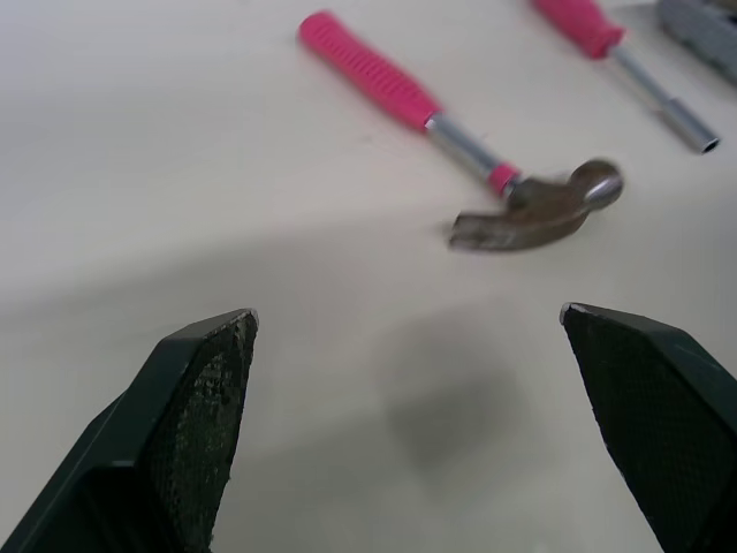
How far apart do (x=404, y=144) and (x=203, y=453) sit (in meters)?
0.144

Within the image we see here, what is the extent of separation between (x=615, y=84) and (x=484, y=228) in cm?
13.5

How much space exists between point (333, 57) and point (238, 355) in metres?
0.164

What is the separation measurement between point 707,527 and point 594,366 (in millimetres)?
34

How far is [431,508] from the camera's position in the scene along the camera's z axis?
0.108 metres

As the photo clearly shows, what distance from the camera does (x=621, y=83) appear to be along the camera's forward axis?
0.227 m

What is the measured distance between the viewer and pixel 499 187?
0.565ft

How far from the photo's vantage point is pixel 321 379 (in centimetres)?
12.4

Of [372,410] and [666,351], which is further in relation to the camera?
[372,410]

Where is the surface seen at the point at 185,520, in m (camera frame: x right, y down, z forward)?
(-0.027, 0.034, 0.064)

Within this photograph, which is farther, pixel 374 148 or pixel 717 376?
pixel 374 148

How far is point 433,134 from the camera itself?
0.186m

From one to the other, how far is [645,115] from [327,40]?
154 mm

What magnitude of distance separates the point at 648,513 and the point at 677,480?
0.011 meters

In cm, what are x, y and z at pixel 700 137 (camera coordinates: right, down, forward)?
(15.0, -6.5, 20.7)

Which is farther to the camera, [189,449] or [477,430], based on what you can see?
[477,430]

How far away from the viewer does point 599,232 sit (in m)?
0.169

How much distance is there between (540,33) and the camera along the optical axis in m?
0.246

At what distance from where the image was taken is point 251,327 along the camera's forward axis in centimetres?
10.0

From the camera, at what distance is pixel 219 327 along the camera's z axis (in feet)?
0.267

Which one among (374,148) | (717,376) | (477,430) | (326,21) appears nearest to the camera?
(717,376)

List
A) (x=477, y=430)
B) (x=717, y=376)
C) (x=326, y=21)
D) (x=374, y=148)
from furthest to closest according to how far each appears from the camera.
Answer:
(x=326, y=21) > (x=374, y=148) > (x=477, y=430) > (x=717, y=376)

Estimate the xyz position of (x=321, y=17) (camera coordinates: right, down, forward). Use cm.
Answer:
(-2.5, -12.5, 21.5)
